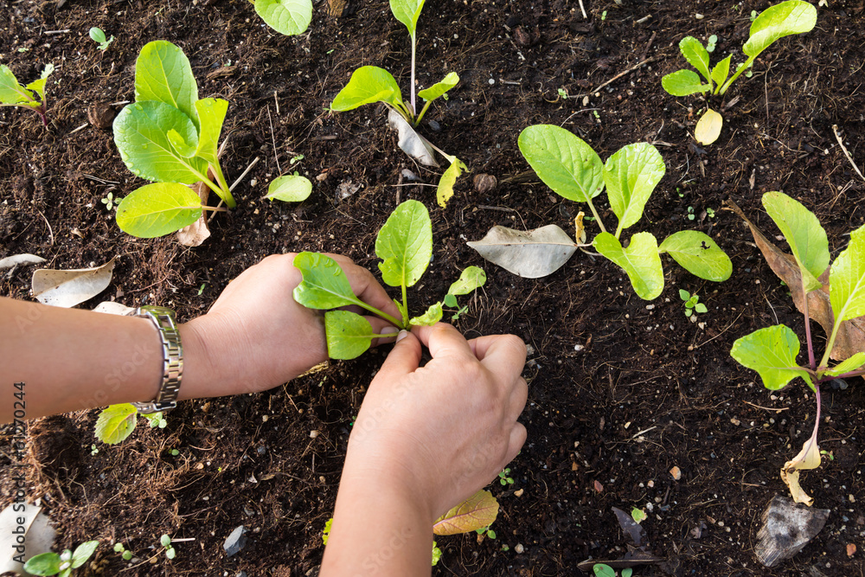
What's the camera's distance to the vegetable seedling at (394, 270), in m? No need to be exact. 0.32
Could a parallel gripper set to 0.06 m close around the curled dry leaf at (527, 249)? Yes
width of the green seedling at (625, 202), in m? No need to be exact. 0.09
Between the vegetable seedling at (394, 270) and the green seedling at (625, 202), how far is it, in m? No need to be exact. 0.13
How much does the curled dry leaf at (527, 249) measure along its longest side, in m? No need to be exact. 0.06
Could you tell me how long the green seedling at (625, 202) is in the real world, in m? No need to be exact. 0.13
